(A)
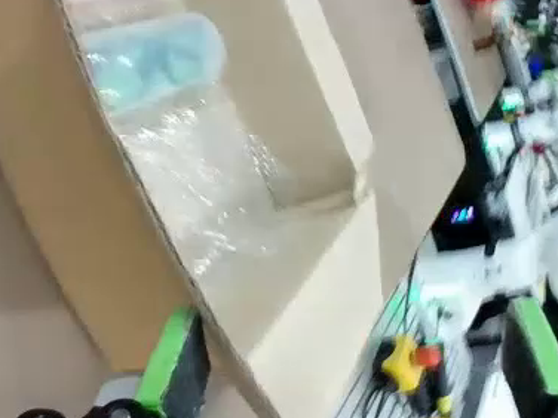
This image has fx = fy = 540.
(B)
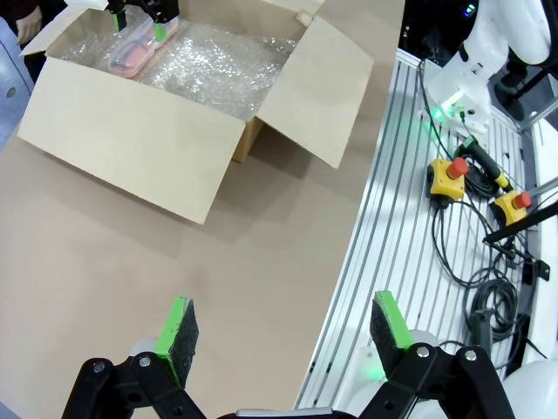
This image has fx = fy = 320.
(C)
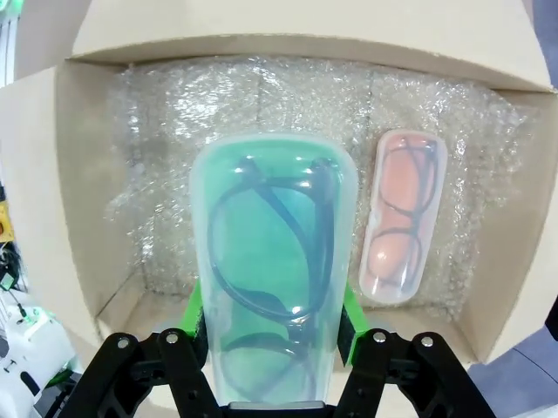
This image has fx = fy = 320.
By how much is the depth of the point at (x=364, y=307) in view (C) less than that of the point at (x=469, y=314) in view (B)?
26.5 centimetres
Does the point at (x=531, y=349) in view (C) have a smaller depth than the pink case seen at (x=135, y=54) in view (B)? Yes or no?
No
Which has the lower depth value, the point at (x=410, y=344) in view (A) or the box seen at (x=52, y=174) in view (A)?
The box seen at (x=52, y=174) in view (A)
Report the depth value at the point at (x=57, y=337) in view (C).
About 54.0 centimetres
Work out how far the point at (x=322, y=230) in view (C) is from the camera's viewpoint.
About 10.8 centimetres
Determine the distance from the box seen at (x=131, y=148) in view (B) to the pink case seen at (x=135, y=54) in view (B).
About 22.7 centimetres
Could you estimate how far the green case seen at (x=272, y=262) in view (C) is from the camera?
About 11.1 centimetres
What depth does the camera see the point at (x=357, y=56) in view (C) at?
About 20.8 centimetres
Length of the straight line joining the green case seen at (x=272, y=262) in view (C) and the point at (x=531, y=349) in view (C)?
About 213.9 centimetres
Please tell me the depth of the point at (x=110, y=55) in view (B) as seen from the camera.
About 45.2 centimetres
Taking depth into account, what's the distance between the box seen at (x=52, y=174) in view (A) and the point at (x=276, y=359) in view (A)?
About 15.6 centimetres
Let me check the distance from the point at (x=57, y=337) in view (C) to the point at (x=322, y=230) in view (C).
About 72.2 centimetres
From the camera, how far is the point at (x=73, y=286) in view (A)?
About 30.4 centimetres
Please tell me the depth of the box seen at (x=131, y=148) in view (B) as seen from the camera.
About 34.8 centimetres
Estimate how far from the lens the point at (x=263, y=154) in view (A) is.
About 50.2 centimetres
